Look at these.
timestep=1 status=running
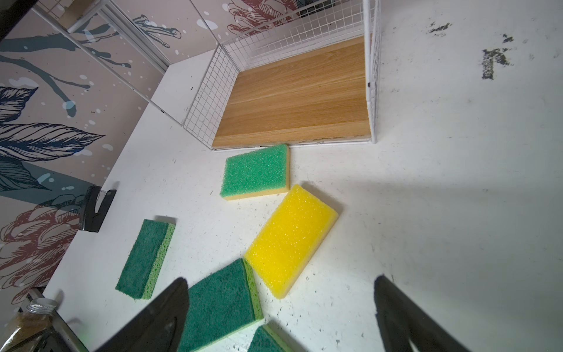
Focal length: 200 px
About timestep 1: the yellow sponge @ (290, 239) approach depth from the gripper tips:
12.0cm
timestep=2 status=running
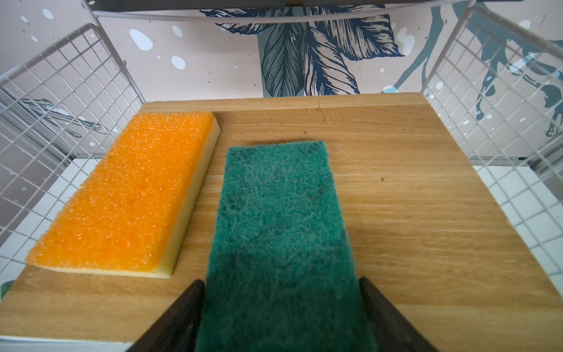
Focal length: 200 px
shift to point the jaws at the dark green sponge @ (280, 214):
right by 0.1cm, up by 2.1cm
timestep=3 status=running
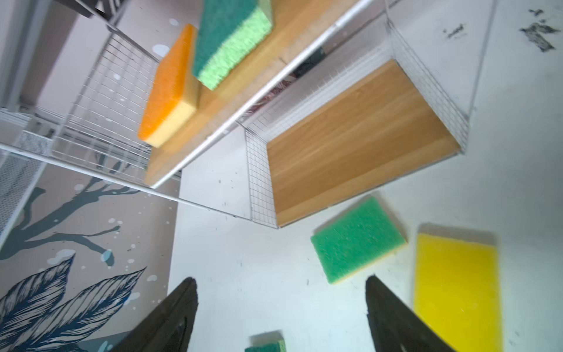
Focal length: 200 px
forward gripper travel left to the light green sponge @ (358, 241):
14.4cm
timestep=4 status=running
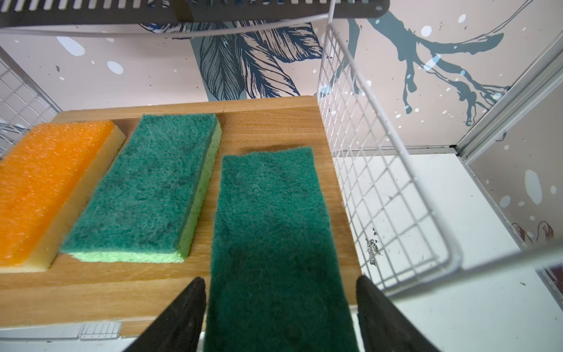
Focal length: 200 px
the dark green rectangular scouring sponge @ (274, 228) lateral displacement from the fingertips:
left by 0.2cm
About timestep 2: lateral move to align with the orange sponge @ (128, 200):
left by 9.0cm
